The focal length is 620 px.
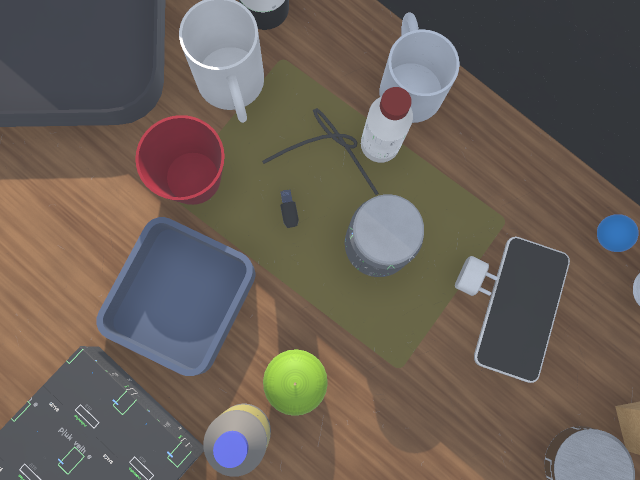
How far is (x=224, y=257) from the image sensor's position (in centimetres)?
70.2

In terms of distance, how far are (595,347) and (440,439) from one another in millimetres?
205

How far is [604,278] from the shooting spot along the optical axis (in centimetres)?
71.4

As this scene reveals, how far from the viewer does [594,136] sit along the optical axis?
124.3 centimetres

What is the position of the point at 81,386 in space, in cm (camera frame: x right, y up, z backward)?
(-23.8, -14.6, -61.8)

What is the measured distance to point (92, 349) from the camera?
0.651m

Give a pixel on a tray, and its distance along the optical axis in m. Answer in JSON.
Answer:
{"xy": [176, 297], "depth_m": 0.693}

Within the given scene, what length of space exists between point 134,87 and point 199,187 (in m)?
0.147

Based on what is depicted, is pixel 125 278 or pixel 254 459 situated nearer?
pixel 254 459

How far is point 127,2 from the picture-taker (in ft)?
2.474

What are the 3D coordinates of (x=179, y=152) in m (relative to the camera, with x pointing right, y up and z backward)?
(-0.162, 0.101, -0.713)

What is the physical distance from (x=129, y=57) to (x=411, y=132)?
1.146 feet

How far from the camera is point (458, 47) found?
1.323 m

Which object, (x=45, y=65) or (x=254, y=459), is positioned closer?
(x=254, y=459)

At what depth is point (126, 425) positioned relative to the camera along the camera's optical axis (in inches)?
24.11

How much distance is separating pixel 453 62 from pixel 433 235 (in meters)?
0.194

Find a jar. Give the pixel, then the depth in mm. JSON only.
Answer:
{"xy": [384, 235], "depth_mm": 618}

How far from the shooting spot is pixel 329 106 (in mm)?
741

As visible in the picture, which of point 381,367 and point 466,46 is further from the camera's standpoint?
point 466,46
